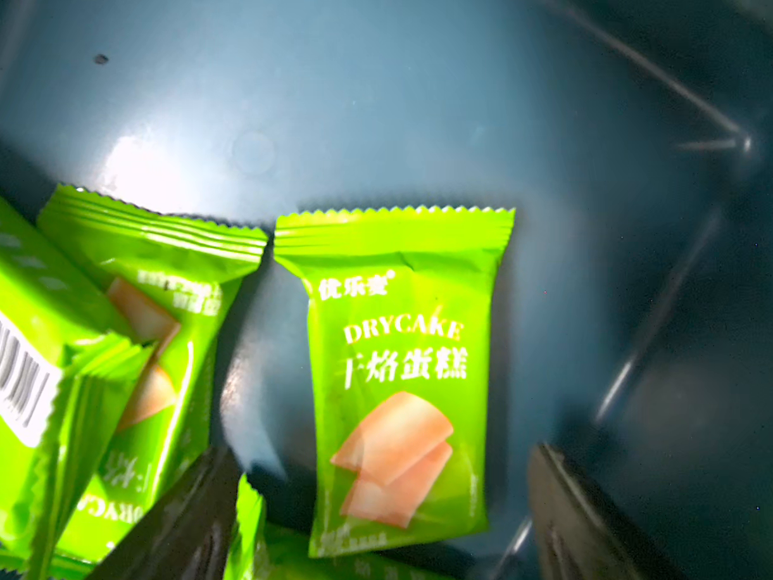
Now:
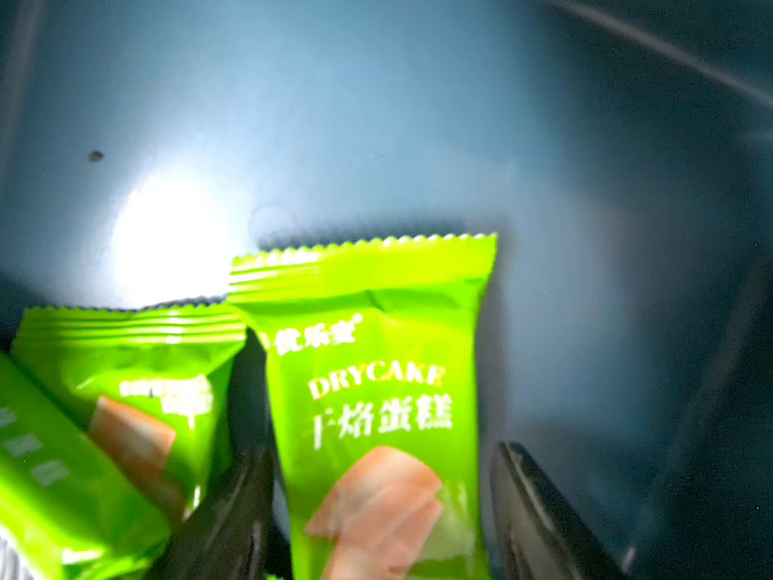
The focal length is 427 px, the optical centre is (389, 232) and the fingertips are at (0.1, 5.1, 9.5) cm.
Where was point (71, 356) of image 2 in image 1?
[95, 235]
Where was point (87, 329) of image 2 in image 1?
[113, 217]
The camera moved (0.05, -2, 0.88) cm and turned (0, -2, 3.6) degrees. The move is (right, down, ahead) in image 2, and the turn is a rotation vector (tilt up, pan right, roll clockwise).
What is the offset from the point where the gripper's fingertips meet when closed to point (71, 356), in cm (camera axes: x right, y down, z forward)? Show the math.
In image 1: (95, 235)
Lens distortion: small, but non-square pixels can throw off triangulation
Depth ≈ 9.7 cm
Right of the camera ≈ -7.3 cm
Down from the camera ≈ 2.6 cm
Offset = (right, down, depth) - fingertips = (-7.3, 2.6, 9.7) - (0.1, 5.1, 9.5) = (-7.4, -2.5, 0.2) cm
Would the fingertips close on that exact spot? no
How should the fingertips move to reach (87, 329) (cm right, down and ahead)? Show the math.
In image 1: (113, 217)
Lens distortion: small, but non-square pixels can throw off triangulation
Depth ≈ 9.9 cm
Right of the camera ≈ -7.0 cm
Down from the camera ≈ 2.1 cm
Offset = (right, down, depth) - fingertips = (-7.0, 2.1, 9.9) - (0.1, 5.1, 9.5) = (-7.1, -3.0, 0.4) cm
Would the fingertips close on that exact spot? no
